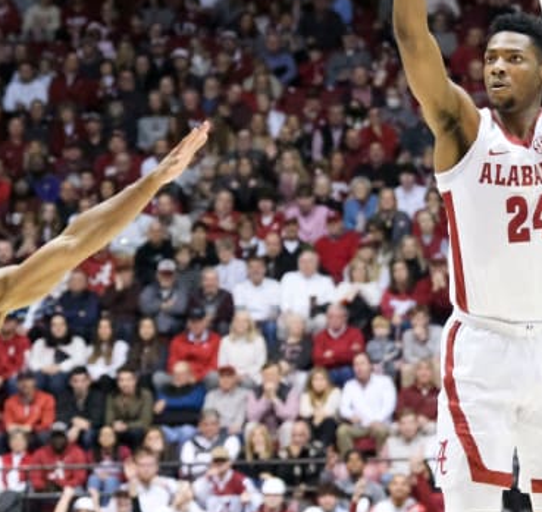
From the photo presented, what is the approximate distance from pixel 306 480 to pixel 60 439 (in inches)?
83.4

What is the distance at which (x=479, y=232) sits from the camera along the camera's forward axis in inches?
256

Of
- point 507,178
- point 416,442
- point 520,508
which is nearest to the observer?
point 507,178

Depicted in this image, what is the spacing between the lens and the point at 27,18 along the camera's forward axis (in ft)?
74.1

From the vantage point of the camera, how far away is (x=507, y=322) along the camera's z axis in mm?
6548

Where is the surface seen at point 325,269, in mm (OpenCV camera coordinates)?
(506, 123, 17653)

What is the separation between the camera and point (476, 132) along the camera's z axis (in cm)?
659

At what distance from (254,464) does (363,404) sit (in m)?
1.13

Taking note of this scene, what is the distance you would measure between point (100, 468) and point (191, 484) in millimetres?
842

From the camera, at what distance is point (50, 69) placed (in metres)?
21.5

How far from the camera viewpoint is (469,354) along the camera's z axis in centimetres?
656

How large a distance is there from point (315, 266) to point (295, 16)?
5.09m

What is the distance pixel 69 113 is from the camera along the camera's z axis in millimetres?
20391

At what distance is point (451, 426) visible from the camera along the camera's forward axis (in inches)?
258

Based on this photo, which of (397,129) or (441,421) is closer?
(441,421)

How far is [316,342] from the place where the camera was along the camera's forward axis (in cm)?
1634

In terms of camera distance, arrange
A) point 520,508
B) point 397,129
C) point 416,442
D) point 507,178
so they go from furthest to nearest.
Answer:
point 397,129 → point 416,442 → point 520,508 → point 507,178

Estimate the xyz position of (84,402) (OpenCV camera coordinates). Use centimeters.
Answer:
(-161, 127, 1637)

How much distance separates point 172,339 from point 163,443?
62.1 inches

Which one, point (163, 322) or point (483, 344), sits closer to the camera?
point (483, 344)

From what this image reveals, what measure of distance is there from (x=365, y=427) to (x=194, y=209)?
4.50 meters

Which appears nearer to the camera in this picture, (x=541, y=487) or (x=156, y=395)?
(x=541, y=487)

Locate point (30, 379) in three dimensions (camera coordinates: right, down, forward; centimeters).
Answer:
(-207, 106, 1634)
